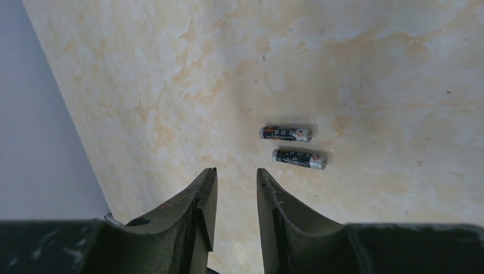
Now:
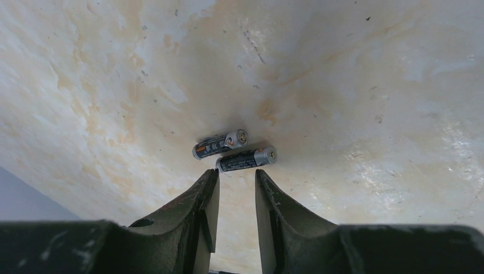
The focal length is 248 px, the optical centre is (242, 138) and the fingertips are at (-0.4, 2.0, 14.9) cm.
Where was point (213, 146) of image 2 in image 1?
[282, 132]
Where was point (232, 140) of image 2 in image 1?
[302, 132]
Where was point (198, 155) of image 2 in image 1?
[264, 134]
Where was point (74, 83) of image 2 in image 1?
[197, 40]
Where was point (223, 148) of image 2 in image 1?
[290, 136]
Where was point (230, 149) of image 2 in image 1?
[294, 140]
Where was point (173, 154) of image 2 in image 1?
[234, 127]
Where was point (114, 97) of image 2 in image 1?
[222, 64]
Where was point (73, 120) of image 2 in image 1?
[167, 65]
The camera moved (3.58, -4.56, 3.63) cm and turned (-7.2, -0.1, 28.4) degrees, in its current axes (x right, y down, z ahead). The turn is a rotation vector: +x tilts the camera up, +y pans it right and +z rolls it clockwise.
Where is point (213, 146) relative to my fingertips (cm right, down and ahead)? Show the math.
Same point in image 1: (282, 132)
Lens distortion: small
With the camera's turn undone = (282, 132) rotated by (7.2, 0.1, -28.4) degrees = (268, 83)
Parallax in y = 83 - 146 = -63 px
Pixels from centre = 83 - 138 = -55 px
Depth = (focal length × move down - pixels from centre × move ahead) / parallax = (248 × (-4.56) - (-55) × 3.63) / (-63) = (-1130.88 - (-199.65)) / (-63) = -931.23 / (-63) = 14.8 cm
Right of the camera = (x - centre x) × depth / focal length = (213 - 242) × 14.8 / 248 = -1.7 cm
Down from the camera = (y - centre y) × depth / focal length = (146 - 138) × 14.8 / 248 = 0.5 cm
From the fingertips = (right, down, depth) - fingertips = (-1.7, 0.5, 14.8) - (-0.4, 2.0, 14.9) = (-1.3, -1.5, -0.1) cm
Would closing now pinch that exact spot? maybe
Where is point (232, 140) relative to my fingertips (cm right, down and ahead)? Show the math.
Same point in image 1: (302, 132)
Lens distortion: small
With the camera's turn undone = (302, 132) rotated by (7.2, 0.1, -28.4) degrees = (286, 73)
Parallax in y = 73 - 140 = -67 px
Pixels from centre = 73 - 138 = -65 px
Depth = (focal length × move down - pixels from centre × move ahead) / parallax = (248 × (-4.56) - (-65) × 3.63) / (-67) = (-1130.88 - (-235.95)) / (-67) = -894.93 / (-67) = 13.4 cm
Right of the camera = (x - centre x) × depth / focal length = (232 - 242) × 13.4 / 248 = -0.5 cm
Down from the camera = (y - centre y) × depth / focal length = (140 - 138) × 13.4 / 248 = 0.1 cm
From the fingertips = (right, down, depth) - fingertips = (-0.5, 0.1, 13.4) - (-0.4, 2.0, 14.9) = (-0.1, -1.9, -1.5) cm
Would closing now pinch that exact spot? no
